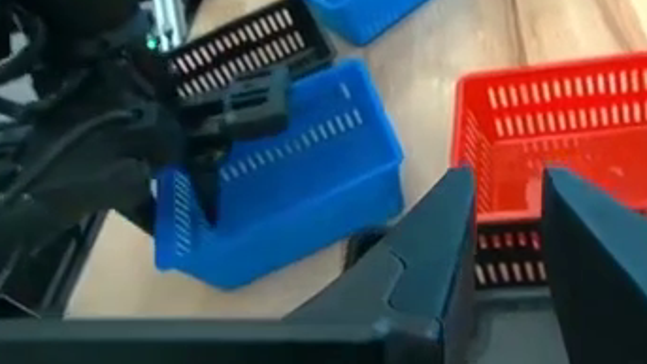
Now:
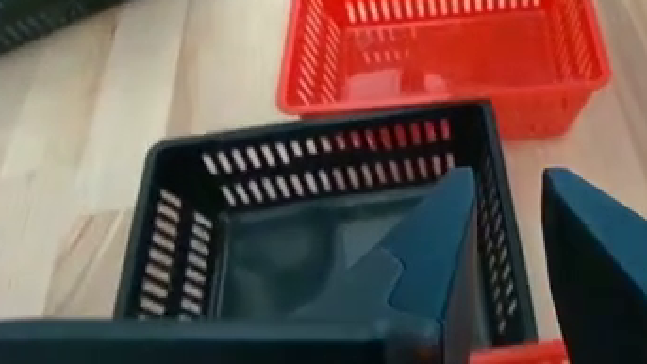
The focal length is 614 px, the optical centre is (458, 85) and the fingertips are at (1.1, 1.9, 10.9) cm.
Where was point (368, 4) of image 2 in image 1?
[515, 121]
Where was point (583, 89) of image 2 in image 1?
out of view
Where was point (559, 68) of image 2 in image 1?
out of view
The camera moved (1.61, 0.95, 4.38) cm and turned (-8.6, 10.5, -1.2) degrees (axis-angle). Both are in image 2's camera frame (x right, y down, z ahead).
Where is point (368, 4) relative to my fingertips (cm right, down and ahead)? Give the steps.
Match in image 1: (515, 121)
Lens distortion: small
Corrected for the turn = (515, 121) rotated by (8.6, -10.5, 1.2) degrees = (402, 28)
Parallax in x = 402 − 368 = 34 px
Pixels from centre = 402 − 458 = -56 px
Depth = (focal length × move right − pixels from centre × move ahead) ÷ parallax = (614 × 1.61 − (-56) × 4.38) ÷ 34 = (988.54 − (-245.28)) ÷ 34 = 1233.82 ÷ 34 = 36.3 cm
Right of the camera = (x − centre x) × depth ÷ focal length = (368 − 458) × 36.3 ÷ 614 = -5.3 cm
Down from the camera = (y − centre y) × depth ÷ focal length = (4 − 85) × 36.3 ÷ 614 = -4.8 cm
From the fingertips = (right, down, depth) − fingertips = (-5.3, -4.8, 36.3) − (1.1, 1.9, 10.9) = (-6.4, -6.7, 25.4) cm
Between the fingers? no
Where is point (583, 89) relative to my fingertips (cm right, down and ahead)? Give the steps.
Match in image 1: out of view, so can't triangulate
Depth ≈ 27.0 cm
Right of the camera = (x − centre x) × depth ÷ focal length = (583 − 458) × 27.0 ÷ 614 = 5.5 cm
Down from the camera = (y − centre y) × depth ÷ focal length = (89 − 85) × 27.0 ÷ 614 = 0.2 cm
From the fingertips = (right, down, depth) − fingertips = (5.5, 0.2, 27.0) − (1.1, 1.9, 10.9) = (4.4, -1.7, 16.1) cm
Between the fingers? no
